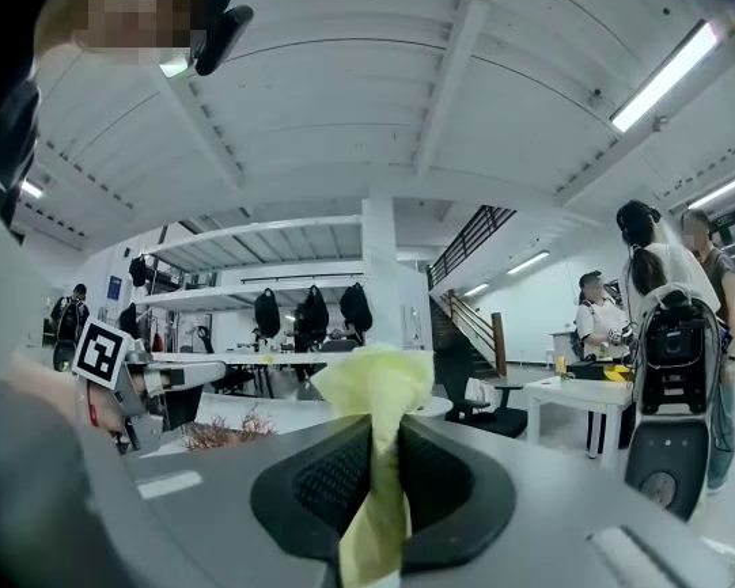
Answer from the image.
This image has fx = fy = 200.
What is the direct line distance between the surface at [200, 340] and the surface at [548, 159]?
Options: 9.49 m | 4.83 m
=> 4.83 m
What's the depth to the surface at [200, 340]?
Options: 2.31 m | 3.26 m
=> 2.31 m
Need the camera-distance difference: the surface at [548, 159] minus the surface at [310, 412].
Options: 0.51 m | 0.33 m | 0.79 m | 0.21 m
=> 0.33 m
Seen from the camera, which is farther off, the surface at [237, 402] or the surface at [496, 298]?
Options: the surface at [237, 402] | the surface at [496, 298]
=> the surface at [496, 298]
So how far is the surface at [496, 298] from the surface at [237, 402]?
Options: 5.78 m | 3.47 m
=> 5.78 m
